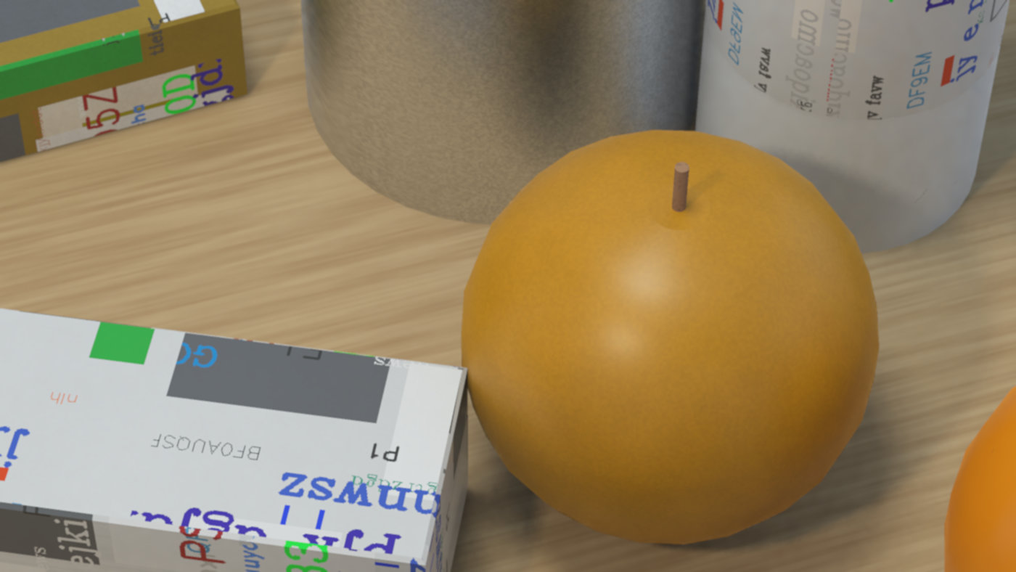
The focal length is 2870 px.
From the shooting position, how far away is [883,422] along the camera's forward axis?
1.849 ft

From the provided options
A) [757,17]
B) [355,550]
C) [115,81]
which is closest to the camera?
[355,550]

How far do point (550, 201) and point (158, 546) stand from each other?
0.092 meters

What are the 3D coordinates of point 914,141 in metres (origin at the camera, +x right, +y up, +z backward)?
(0.081, 0.029, -0.569)

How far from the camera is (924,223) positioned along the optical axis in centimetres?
59.2

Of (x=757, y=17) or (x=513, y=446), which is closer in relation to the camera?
(x=513, y=446)

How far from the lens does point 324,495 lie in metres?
0.504

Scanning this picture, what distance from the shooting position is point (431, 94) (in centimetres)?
57.1

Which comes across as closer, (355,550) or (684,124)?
(355,550)

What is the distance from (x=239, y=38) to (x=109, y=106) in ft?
0.101

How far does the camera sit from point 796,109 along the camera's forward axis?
564mm

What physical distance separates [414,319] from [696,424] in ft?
0.328

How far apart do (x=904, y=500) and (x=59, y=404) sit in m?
0.162

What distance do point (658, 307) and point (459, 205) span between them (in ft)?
0.351

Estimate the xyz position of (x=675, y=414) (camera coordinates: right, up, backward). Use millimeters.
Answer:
(29, -22, -496)

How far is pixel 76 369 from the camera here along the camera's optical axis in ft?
1.714

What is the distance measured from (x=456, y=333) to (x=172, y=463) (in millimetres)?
87

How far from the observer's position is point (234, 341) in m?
0.527

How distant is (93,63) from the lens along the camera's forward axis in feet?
1.954

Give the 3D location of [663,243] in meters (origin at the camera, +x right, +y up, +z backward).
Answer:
(0.027, 0.007, -0.500)

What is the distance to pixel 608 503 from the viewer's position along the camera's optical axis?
20.08 inches

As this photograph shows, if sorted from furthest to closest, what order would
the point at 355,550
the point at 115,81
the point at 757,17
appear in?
the point at 115,81 > the point at 757,17 > the point at 355,550
